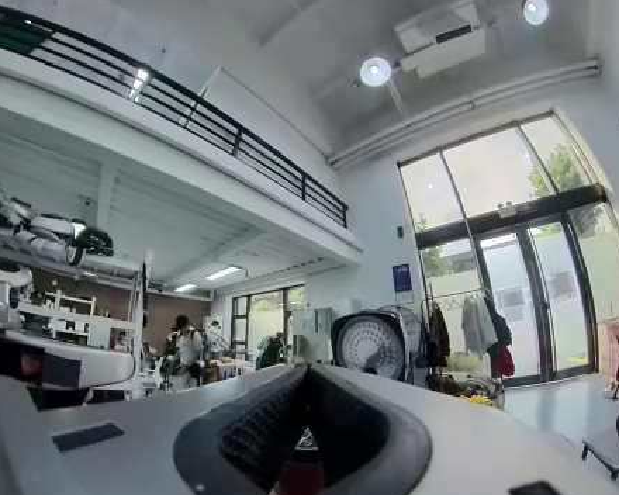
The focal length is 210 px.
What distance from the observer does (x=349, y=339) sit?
652mm

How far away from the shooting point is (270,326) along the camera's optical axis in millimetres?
5295

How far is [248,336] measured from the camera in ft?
18.683

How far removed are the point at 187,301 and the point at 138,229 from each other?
3856mm

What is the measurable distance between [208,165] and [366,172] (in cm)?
349.4

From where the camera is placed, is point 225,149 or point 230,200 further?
point 225,149

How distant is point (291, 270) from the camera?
4905 mm

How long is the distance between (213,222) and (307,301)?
2565mm

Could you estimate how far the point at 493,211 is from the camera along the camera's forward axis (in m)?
2.848

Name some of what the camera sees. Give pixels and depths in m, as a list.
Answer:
- lid [367,345]: 0.603 m

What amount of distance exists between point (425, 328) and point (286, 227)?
99.06 inches

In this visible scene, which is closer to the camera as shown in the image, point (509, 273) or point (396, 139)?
point (509, 273)

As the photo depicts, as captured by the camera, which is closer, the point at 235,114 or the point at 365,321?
the point at 365,321

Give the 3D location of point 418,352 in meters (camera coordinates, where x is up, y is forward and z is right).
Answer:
(-1.564, 2.777, 1.652)

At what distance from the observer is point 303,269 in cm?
470.2

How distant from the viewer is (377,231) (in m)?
3.892

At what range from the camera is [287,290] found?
17.359 ft

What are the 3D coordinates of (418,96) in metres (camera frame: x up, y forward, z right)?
(3.289, 3.801, 2.311)
